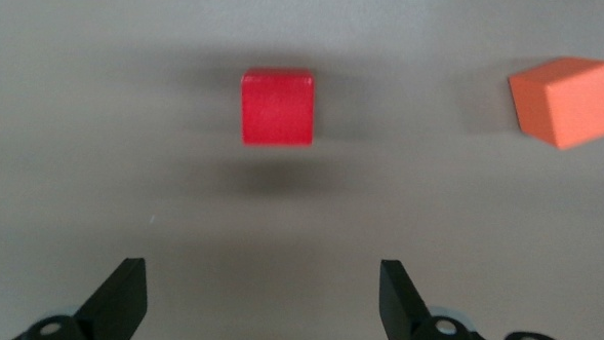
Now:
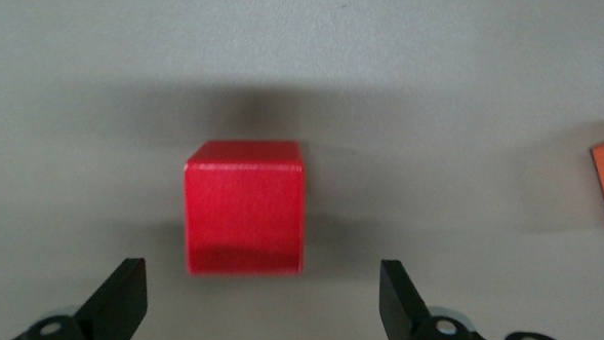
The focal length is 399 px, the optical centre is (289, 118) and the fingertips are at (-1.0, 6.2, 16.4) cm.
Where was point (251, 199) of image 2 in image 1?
[282, 100]
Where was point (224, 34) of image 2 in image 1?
out of view
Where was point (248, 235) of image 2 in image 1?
[280, 123]
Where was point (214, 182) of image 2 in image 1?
[259, 89]
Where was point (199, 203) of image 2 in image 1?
[250, 104]
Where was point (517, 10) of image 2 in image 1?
out of view
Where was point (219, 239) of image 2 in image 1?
[262, 126]
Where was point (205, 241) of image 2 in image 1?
[254, 128]
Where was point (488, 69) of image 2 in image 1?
[439, 21]
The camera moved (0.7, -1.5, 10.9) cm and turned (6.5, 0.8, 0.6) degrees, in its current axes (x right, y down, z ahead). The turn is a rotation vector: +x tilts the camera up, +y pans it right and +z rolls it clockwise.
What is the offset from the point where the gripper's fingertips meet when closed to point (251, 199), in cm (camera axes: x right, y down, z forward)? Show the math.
Match in image 1: (282, 100)
Lens distortion: small
Without the rotation = (282, 100) rotated by (-6.5, -0.8, -0.6) degrees = (276, 145)
Shift in y = 145 - 199 = -54 px
Pixels from centre = 145 - 118 = 27 px
Depth = (focal length × move down - pixels from centre × move ahead) / shift = (399 × (-1.5) - 27 × 10.9) / (-54) = (-598.5 - 294.3) / (-54) = -892.8 / (-54) = 16.5 cm
Right of the camera = (x - centre x) × depth / focal length = (251 - 289) × 16.5 / 399 = -1.6 cm
Down from the camera = (y - centre y) × depth / focal length = (199 - 118) × 16.5 / 399 = 3.3 cm
From the fingertips = (right, down, depth) - fingertips = (-1.6, 3.3, 16.5) - (-1.0, 6.2, 16.4) = (-0.6, -2.9, 0.1) cm
Between the fingers? no
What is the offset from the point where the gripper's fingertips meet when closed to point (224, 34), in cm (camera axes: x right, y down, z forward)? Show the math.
Match in image 1: out of view, so can't triangulate
Depth ≈ 20.5 cm
Right of the camera = (x - centre x) × depth / focal length = (224 - 289) × 20.5 / 399 = -3.3 cm
Down from the camera = (y - centre y) × depth / focal length = (34 - 118) × 20.5 / 399 = -4.3 cm
From the fingertips = (right, down, depth) - fingertips = (-3.3, -4.3, 20.5) - (-1.0, 6.2, 16.4) = (-2.3, -10.5, 4.1) cm
Between the fingers? no
